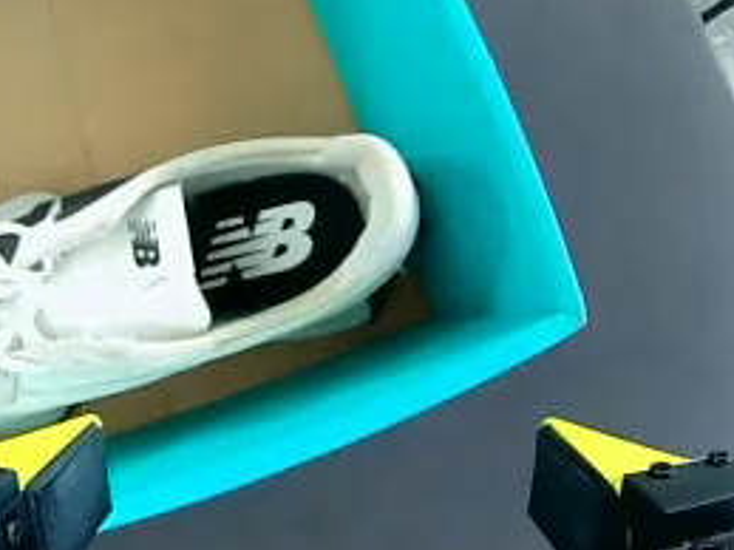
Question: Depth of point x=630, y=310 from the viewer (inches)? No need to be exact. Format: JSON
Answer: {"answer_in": 14}

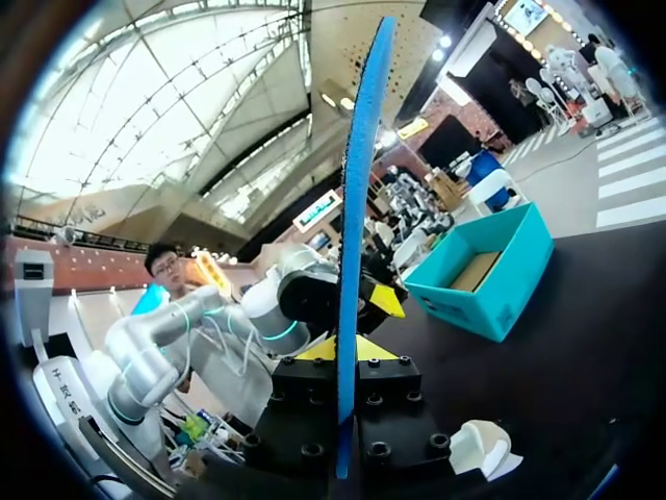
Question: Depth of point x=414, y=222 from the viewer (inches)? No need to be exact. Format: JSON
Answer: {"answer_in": 190}

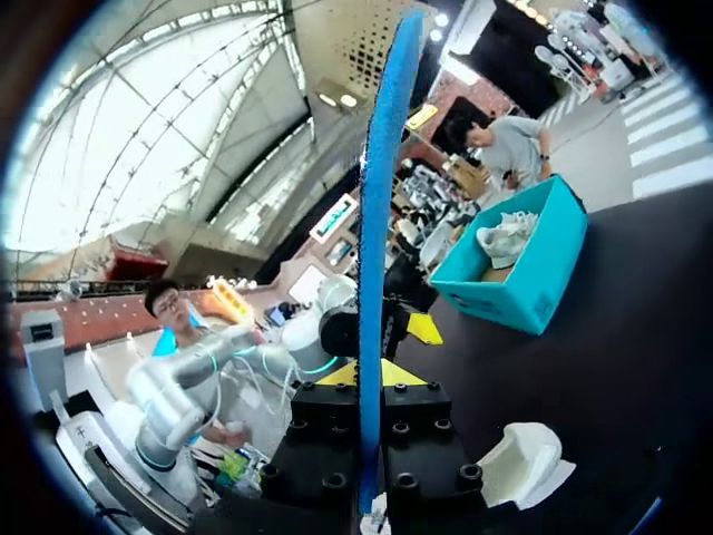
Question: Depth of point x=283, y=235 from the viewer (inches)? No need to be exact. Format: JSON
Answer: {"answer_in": 287}

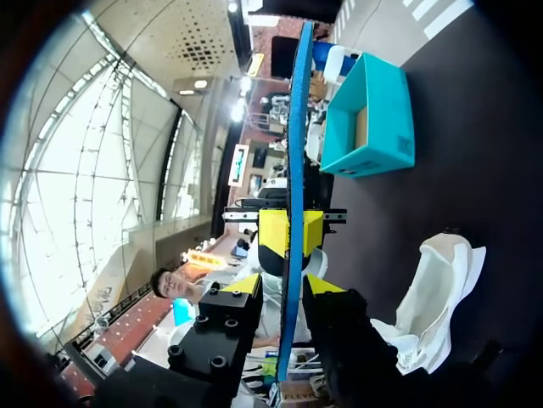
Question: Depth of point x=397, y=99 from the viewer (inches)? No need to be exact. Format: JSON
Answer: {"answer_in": 12}

